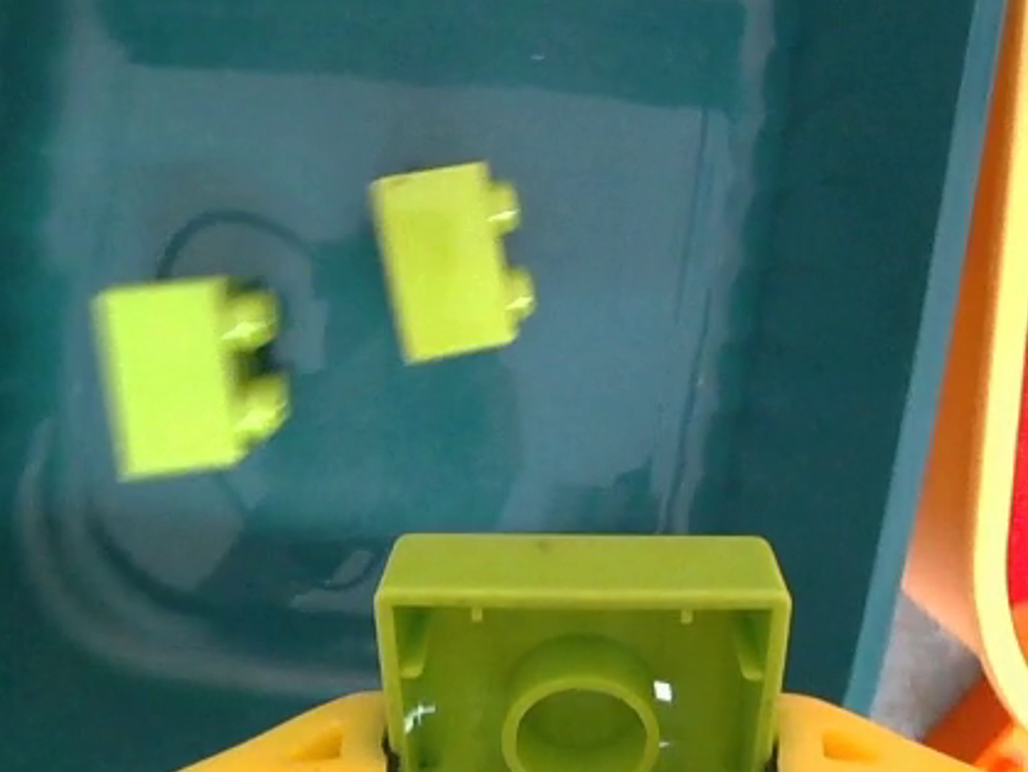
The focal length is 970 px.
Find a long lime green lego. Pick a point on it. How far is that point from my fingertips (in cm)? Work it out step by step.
Where the fingertips would meet: at (580, 753), depth ≈ 9.4 cm
Long lime green lego: at (584, 687), depth ≈ 7.7 cm
Forward = object depth - fingertip depth = 7.7 - 9.4 = -1.7 cm
Right of the fingertips ≈ 0.0 cm
Down from the fingertips ≈ -1.1 cm
Total distance = √(forward² + right² + down²) = √((-1.7)² + 0.0² + (-1.1)²) = 2.0 cm
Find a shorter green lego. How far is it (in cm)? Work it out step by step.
Pixel: (190, 392)
Edges: (181, 281), (205, 471)
Size in the image = √((205 - 181)² + (471 - 281)²) = 192 px
Real size ≈ 3.2 cm
Depth = focal length × real size / size in the image = 970 × 3.2 / 192 = 16.2 cm
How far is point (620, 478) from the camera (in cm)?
20.9
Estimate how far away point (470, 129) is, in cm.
19.6
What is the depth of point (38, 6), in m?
0.172
